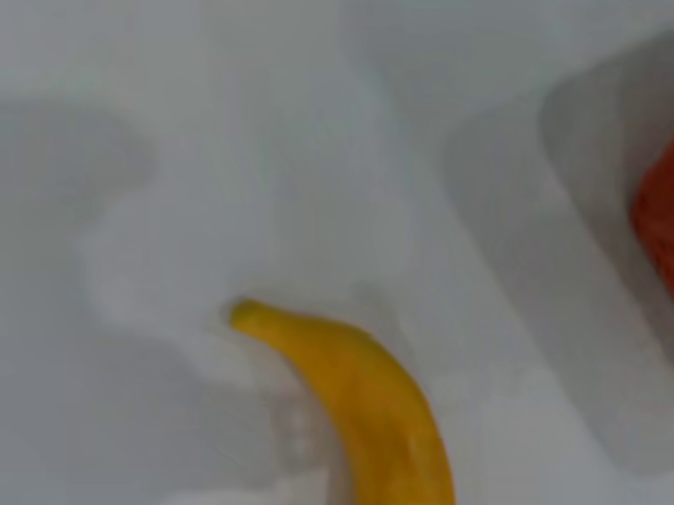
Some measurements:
the spot at (x=631, y=483) depth from viewpoint ... 285 mm
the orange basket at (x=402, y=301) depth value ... not visible
the spot at (x=170, y=135) to the spot at (x=496, y=257) straight line ... 146 mm
pixel of the banana ... (x=363, y=395)
